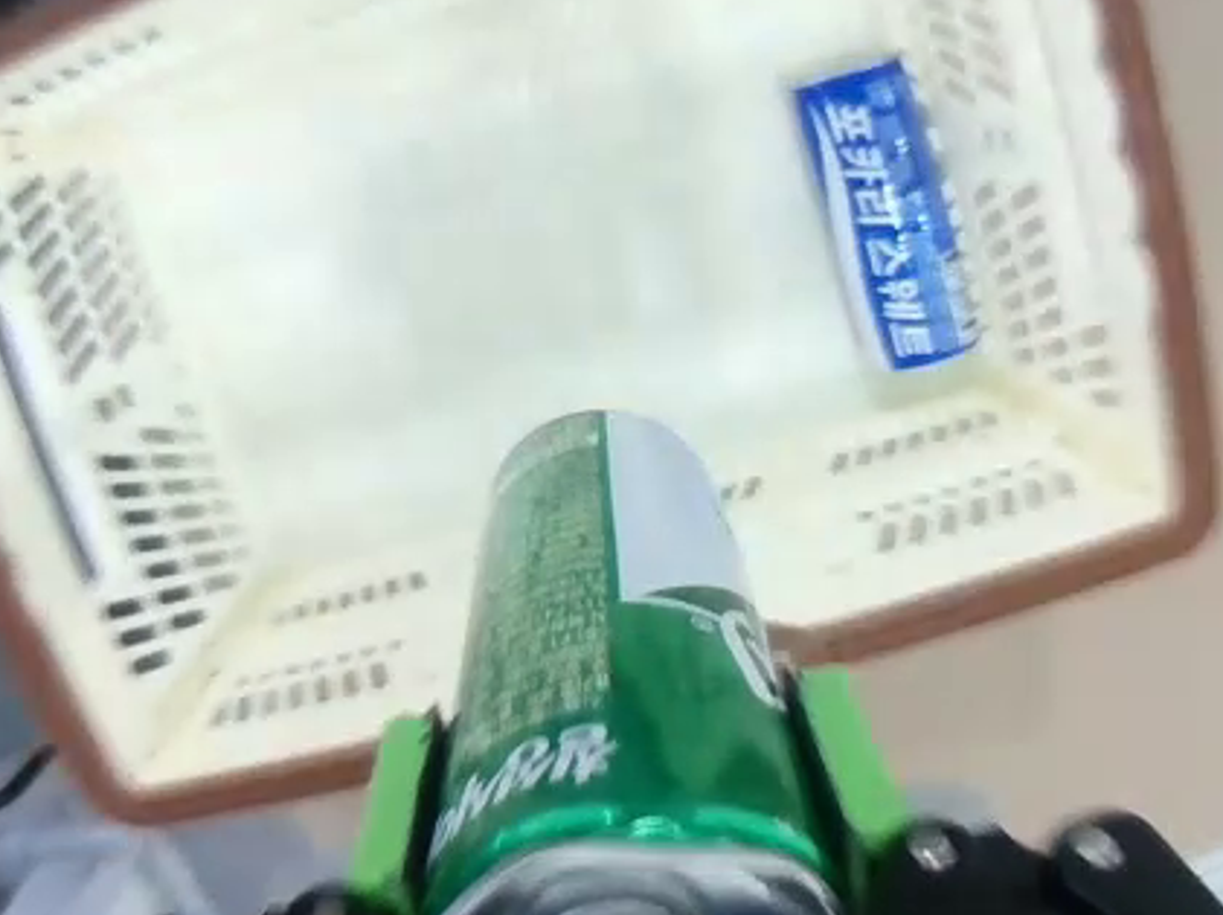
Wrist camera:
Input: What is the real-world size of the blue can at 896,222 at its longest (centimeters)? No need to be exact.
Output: The estimate for the length of the blue can at 896,222 is 13 cm.
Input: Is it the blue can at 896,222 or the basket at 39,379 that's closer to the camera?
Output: Comparing the blue can at 896,222 with the basket at 39,379, the nearer to the camera is the basket.
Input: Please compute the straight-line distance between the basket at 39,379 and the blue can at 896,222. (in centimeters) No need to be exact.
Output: The actual distance between the basket at 39,379 and the blue can at 896,222 is close to 34 cm.
